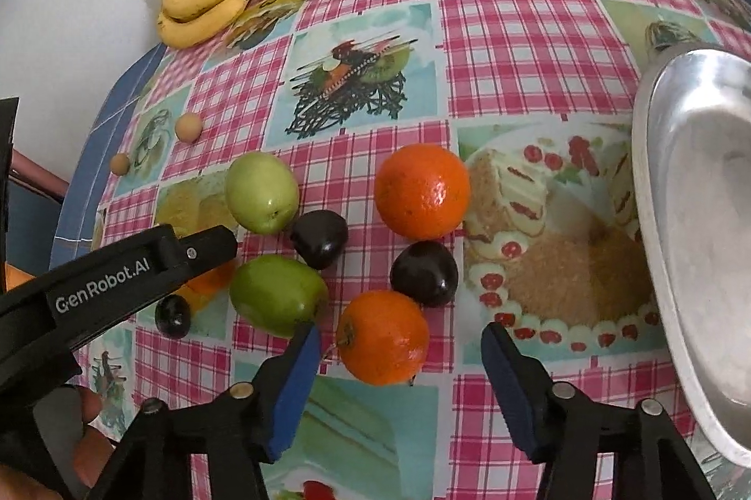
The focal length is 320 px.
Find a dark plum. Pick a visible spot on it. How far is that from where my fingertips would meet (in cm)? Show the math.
Where the fingertips would meet: at (401, 333), depth ≈ 12.9 cm
Dark plum: at (424, 273), depth ≈ 12.5 cm
Ahead = object depth - fingertip depth = 12.5 - 12.9 = -0.4 cm
Right of the fingertips ≈ 0.9 cm
Down from the fingertips ≈ -2.6 cm
Distance = sqrt(ahead^2 + right^2 + down^2) = sqrt((-0.4)^2 + 0.9^2 + (-2.6)^2) = 2.8 cm
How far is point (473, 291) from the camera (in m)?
0.135
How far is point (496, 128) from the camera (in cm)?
15.1
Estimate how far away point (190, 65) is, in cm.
27.8
